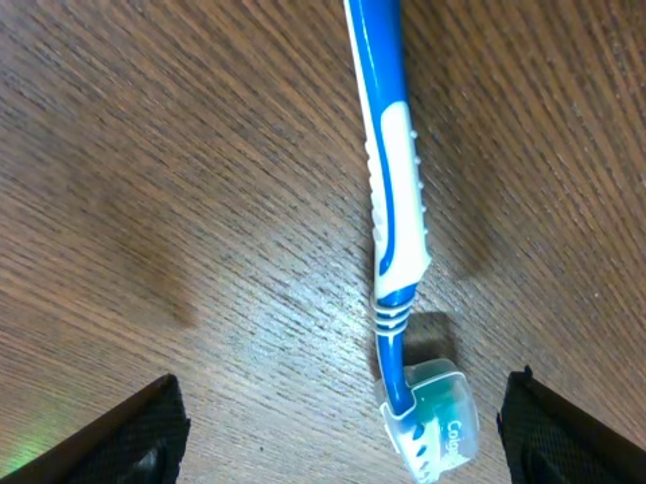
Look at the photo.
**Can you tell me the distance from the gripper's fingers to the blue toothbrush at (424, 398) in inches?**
1 in

